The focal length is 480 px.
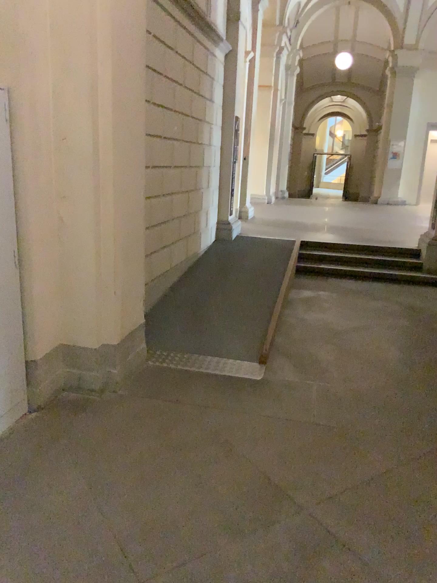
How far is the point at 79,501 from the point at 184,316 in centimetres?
251

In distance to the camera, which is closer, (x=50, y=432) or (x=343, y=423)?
(x=50, y=432)

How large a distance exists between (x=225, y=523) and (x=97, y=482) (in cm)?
66

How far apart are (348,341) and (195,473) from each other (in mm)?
2422

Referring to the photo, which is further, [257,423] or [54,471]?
[257,423]

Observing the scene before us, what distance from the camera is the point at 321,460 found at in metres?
2.66

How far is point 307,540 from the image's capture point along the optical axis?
6.91 ft

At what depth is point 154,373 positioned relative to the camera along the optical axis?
12.0 feet

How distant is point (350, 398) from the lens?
339 centimetres

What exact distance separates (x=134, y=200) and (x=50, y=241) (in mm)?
611

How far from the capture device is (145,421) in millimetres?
2973

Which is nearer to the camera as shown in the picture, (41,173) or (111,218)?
(41,173)

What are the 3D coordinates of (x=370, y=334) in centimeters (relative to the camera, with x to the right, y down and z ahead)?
(149, 48, 470)

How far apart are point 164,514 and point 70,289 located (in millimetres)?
1519

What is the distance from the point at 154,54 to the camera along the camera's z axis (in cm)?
441

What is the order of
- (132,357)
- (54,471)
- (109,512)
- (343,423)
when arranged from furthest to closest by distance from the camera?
(132,357) → (343,423) → (54,471) → (109,512)

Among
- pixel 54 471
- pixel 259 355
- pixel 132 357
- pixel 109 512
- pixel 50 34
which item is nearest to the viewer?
pixel 109 512

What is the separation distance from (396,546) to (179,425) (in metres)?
1.34

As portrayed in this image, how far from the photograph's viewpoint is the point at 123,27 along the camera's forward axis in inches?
112

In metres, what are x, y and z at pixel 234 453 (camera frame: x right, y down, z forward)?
(0.09, 0.93, 2.69)

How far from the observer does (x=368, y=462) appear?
8.75ft

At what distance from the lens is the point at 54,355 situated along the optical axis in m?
3.12

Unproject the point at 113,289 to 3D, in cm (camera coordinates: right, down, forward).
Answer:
(-70, 3, 328)
